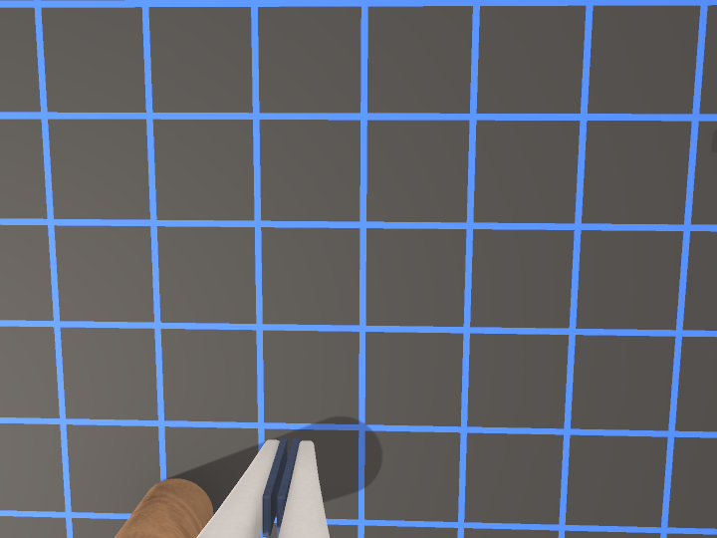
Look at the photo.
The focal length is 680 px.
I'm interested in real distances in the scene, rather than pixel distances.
direct distance the spot at (656, 416)–the spot at (324, 376)	123 mm
the spot at (324, 376) depth (from camera)	254 mm
the spot at (604, 508) range from camera	257 mm
spatial distance the spot at (657, 422) to the spot at (296, 257)	146 mm
